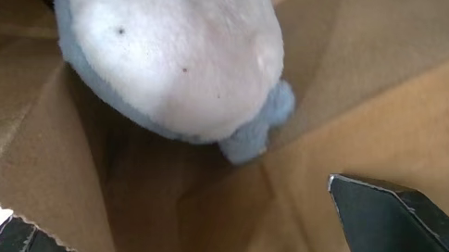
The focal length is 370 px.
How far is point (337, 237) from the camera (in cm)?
9.7
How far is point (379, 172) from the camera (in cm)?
10.3
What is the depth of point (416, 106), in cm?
10.2
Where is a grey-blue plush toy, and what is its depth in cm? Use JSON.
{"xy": [169, 23], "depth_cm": 9.2}
